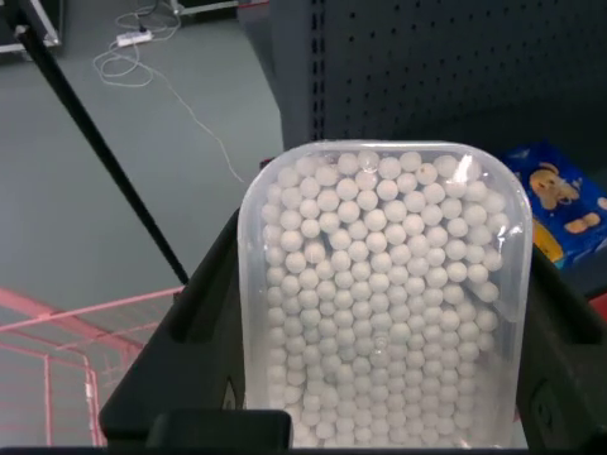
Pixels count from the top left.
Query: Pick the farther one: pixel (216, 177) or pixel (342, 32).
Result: pixel (216, 177)
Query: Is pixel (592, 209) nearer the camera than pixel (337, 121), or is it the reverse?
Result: pixel (592, 209)
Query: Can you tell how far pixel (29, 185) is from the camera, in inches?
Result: 71.7 inches
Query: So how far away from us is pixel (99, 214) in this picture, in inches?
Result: 68.1 inches
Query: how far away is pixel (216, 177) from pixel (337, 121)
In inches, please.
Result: 54.3 inches
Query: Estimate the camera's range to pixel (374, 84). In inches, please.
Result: 18.7 inches
